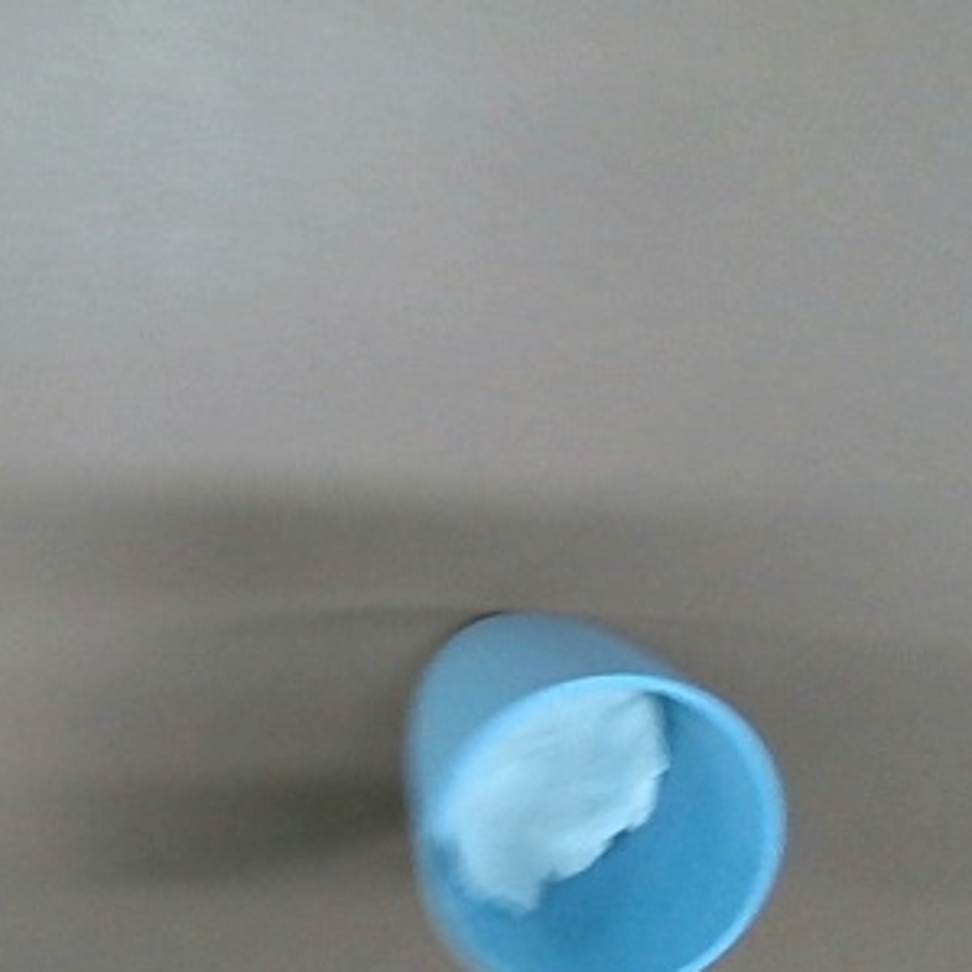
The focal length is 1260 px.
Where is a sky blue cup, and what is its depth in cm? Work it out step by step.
Position in the image: (668, 898)
Opposite edges: (411, 812), (781, 812)
Size in pixels = 781 - 411 = 370 px
Physical size: about 8.2 cm
Distance from the camera = focal length * physical size / size in pixels = 1260 * 8.2 / 370 = 27.9 cm
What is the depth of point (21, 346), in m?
0.335
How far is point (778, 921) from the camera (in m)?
0.393
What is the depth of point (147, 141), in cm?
32.5
